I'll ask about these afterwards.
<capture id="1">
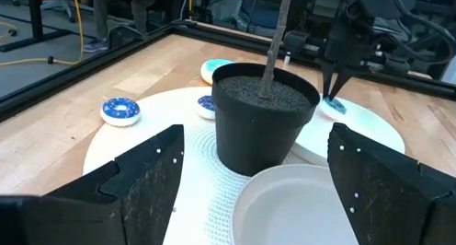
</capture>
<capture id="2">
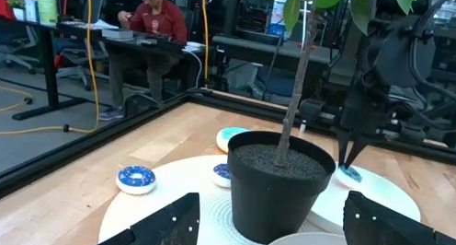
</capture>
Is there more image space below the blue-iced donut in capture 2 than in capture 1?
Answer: no
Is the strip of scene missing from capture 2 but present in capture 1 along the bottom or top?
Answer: bottom
